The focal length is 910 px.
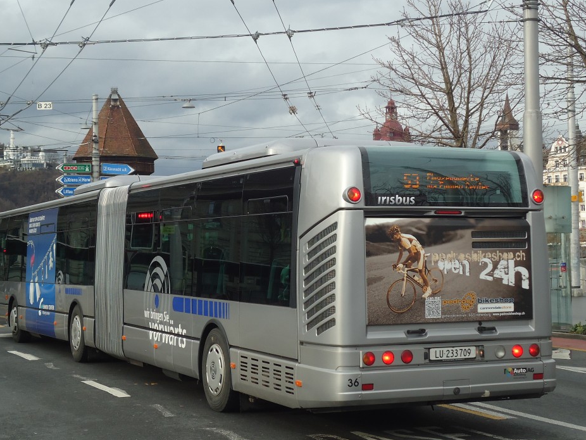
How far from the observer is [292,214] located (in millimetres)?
8649

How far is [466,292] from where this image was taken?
8.38m

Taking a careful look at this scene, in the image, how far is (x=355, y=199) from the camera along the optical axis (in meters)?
8.05

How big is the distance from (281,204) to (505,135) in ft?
60.2

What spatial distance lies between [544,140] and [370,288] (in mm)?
17657

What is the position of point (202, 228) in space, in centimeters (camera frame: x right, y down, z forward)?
(-109, 10, 1091)

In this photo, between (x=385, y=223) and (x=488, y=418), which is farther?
(x=488, y=418)

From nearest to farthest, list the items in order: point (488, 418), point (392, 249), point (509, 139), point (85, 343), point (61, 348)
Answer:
point (392, 249)
point (488, 418)
point (85, 343)
point (61, 348)
point (509, 139)

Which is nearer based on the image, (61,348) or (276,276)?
(276,276)

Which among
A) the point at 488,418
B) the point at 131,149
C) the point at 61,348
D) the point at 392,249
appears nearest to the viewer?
the point at 392,249

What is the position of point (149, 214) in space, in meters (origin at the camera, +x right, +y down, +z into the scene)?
(-2.04, -0.08, 12.88)

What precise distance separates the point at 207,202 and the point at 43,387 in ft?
13.1

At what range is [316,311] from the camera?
8.15 m

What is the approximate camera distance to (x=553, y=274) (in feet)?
69.4

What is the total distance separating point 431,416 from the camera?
9.92 metres

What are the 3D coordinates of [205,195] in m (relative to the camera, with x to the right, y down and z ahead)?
(-1.04, -0.29, 10.86)

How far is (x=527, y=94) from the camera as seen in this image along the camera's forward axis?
1634cm

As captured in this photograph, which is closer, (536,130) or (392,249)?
(392,249)

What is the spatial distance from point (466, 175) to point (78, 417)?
16.4 ft

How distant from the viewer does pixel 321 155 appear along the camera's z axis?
329 inches

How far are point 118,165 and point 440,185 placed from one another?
1108 inches

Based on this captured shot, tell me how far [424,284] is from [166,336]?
15.3 ft

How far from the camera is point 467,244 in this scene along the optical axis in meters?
8.45
